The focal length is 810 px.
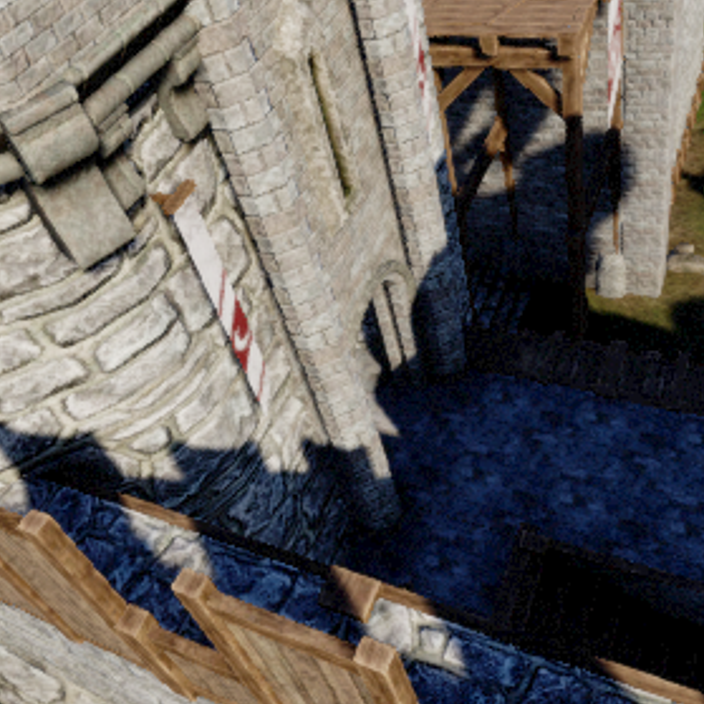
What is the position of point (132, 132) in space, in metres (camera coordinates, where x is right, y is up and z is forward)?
(-1.64, 1.66, 5.89)

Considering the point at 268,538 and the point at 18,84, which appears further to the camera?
the point at 268,538

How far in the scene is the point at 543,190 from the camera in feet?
66.8

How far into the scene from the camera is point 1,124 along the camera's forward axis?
4.78m

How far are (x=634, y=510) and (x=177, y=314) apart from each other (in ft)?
24.1

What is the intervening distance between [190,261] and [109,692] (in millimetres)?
4299

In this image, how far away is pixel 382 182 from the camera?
34.9 ft

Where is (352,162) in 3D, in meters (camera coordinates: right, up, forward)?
(0.00, 2.29, 9.44)

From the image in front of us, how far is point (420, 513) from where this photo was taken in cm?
1221

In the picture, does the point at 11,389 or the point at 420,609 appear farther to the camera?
the point at 11,389

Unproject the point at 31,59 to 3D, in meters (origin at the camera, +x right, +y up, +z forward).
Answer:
(-1.97, 1.81, 4.79)

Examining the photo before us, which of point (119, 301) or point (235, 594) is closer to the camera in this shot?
point (235, 594)

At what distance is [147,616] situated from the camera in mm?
5336

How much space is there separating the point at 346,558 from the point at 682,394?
5.68 metres

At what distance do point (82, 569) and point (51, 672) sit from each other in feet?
15.7

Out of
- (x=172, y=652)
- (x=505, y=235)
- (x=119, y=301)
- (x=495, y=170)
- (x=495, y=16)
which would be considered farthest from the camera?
(x=505, y=235)

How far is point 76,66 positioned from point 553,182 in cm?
1668

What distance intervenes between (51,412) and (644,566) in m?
7.79

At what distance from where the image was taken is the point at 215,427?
832 cm

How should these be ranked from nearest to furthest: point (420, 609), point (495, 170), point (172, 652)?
1. point (172, 652)
2. point (420, 609)
3. point (495, 170)

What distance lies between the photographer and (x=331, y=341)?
357 inches

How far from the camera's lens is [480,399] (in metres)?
13.3

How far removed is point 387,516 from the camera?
11.7 meters
